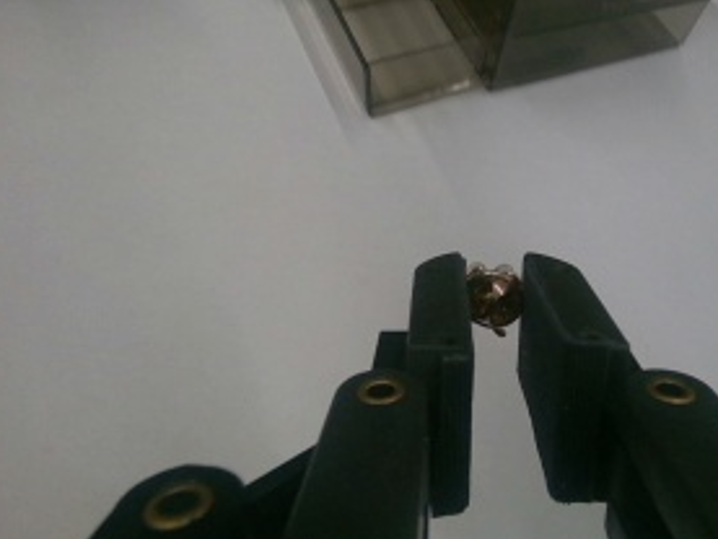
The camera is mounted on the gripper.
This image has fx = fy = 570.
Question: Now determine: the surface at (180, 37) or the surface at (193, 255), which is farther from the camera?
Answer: Looks like the surface at (180, 37).

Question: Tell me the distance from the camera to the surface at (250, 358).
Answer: Maybe 8.8 in.

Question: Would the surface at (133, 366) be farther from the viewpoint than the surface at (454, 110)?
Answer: No

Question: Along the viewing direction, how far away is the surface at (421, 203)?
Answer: I'd estimate 10.2 in.

